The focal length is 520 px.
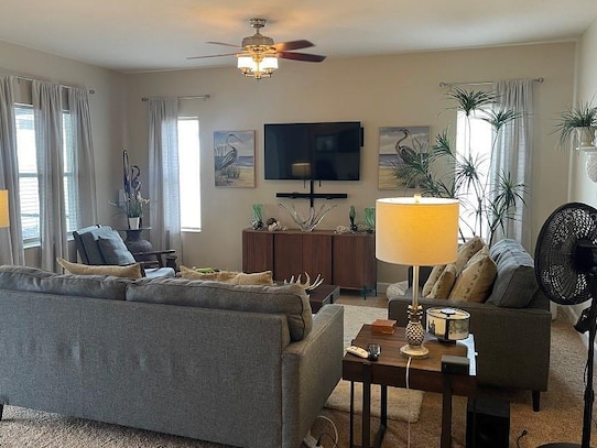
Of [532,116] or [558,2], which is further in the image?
[532,116]

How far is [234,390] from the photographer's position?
7.96 ft

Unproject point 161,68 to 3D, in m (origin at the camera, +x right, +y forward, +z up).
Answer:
(-1.74, 6.55, 1.97)

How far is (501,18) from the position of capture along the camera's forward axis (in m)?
4.44

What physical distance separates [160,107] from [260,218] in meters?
1.95

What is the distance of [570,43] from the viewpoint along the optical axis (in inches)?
210

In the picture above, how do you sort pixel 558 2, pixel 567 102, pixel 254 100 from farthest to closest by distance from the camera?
pixel 254 100 → pixel 567 102 → pixel 558 2

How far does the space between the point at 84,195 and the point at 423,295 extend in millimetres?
4254

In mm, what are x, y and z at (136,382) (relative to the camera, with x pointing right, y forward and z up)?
(-805, 2576, -784)

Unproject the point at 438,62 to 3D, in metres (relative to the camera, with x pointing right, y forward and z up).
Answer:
(1.52, 5.71, 1.76)

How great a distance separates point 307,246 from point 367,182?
3.33 ft

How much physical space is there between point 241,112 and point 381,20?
8.05ft

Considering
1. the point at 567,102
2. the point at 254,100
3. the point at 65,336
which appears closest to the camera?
the point at 65,336

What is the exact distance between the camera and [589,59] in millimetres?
4696

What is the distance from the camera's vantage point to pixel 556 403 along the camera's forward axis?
128 inches

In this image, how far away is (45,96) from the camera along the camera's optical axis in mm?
5428

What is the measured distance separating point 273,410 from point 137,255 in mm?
3816

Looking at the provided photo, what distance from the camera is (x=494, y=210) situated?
5.22m

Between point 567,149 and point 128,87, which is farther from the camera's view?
point 128,87

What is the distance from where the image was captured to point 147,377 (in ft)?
8.37

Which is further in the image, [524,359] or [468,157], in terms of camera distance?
[468,157]

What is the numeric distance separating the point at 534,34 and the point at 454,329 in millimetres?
3770

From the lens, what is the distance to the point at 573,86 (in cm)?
536
